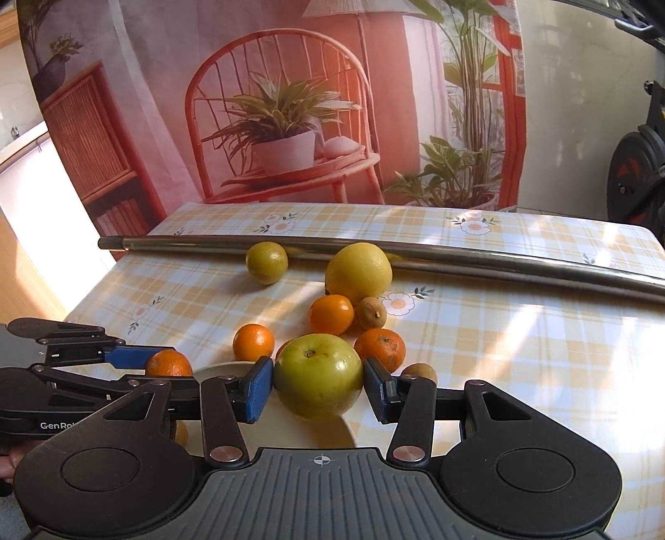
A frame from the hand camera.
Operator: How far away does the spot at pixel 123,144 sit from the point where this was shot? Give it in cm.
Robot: 52.6 cm
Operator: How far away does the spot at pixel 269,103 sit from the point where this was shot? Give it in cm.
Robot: 55.6 cm
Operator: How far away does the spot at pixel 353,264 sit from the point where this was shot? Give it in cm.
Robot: 26.5 cm
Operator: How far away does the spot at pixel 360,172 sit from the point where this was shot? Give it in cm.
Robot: 70.3 cm
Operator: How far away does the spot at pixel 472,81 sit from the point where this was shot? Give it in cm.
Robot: 57.4 cm
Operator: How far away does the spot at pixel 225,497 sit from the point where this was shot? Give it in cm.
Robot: 4.4 cm
